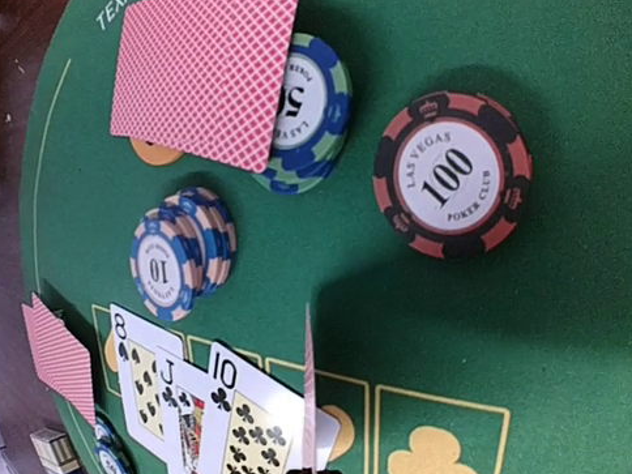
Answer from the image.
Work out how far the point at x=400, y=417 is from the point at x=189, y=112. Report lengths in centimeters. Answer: 12.3 centimeters
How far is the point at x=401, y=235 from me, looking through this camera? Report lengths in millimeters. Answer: 122 millimeters
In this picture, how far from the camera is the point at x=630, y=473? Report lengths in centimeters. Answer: 8.9 centimeters
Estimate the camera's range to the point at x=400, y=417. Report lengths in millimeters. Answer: 130 millimeters
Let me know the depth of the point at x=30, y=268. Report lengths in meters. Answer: 0.293 meters
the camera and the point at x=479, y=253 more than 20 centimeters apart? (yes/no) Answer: No
